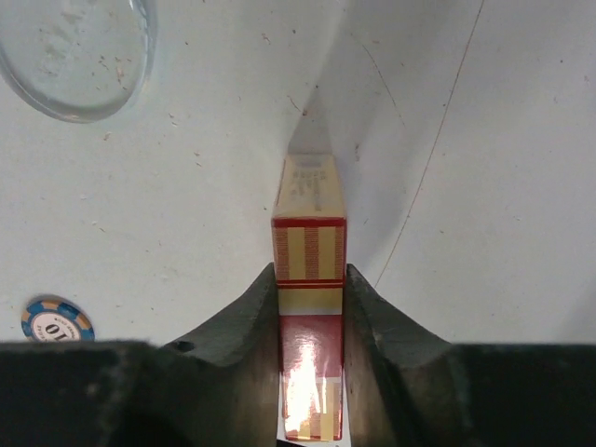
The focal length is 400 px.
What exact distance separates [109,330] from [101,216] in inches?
2.72

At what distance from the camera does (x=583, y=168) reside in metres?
0.156

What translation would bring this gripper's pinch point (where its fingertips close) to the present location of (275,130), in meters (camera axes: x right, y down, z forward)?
(-0.015, -0.056, 0.016)

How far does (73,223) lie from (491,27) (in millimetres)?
199

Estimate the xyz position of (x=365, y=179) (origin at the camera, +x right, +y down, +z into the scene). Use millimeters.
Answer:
(29, -19, 169)

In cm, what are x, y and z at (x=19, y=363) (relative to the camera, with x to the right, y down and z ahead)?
(-2.3, 1.2, 3.4)

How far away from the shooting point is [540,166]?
158mm

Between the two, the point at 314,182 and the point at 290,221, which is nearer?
the point at 290,221

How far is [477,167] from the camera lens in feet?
0.529

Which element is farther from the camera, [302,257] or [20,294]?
[20,294]

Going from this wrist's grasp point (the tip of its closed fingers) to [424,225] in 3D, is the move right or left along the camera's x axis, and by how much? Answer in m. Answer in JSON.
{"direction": "right", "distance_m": 0.050}

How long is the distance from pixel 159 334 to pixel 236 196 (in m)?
0.095

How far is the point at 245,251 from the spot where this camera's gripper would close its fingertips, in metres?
0.052

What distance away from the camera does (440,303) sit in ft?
0.623

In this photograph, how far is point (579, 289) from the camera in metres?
0.178

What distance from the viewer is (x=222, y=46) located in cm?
15.5

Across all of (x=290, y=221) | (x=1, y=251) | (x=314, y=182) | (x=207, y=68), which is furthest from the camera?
(x=1, y=251)

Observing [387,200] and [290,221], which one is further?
[387,200]

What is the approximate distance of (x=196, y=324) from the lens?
213 mm

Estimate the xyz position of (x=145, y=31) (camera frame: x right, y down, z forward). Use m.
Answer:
(-0.058, -0.074, 0.156)

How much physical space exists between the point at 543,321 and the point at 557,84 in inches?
4.34

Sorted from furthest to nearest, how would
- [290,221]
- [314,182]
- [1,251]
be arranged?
[1,251] → [314,182] → [290,221]

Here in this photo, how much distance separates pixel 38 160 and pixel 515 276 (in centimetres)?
22.3

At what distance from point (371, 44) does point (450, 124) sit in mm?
44

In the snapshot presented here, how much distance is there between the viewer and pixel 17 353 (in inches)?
1.36

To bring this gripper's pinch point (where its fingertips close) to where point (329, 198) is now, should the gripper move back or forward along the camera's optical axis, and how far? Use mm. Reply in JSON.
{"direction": "back", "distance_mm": 27}

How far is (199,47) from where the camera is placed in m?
0.156
